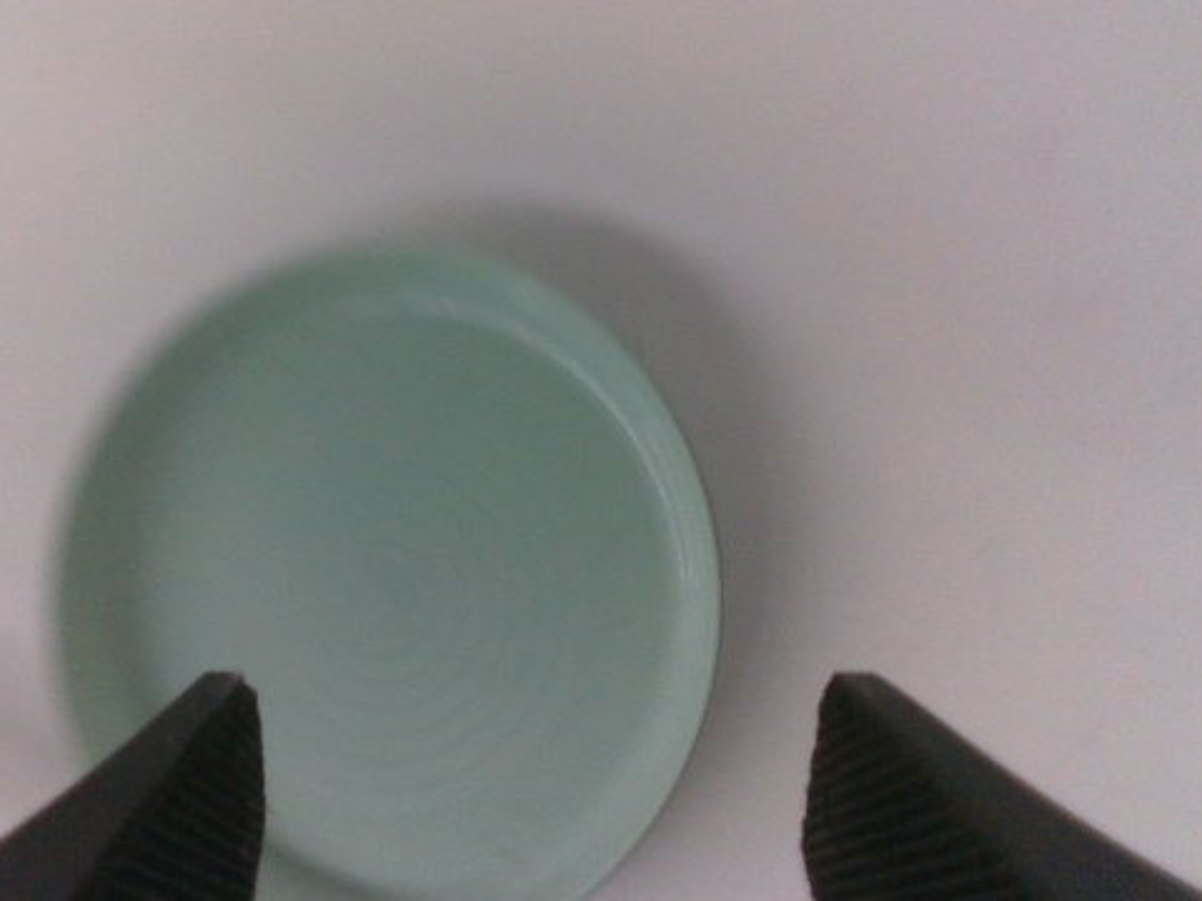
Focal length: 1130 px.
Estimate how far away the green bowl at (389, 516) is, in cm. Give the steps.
Physical span ~ 18.3 cm
Opposite edges: (63, 573), (717, 573)
Span in the image = 717 - 63 = 654 px
Distance = focal length * physical span / span in the image = 1130 * 18.3 / 654 = 31.6 cm
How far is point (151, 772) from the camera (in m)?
0.092
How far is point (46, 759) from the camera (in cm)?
34.0
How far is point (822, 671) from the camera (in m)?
0.273
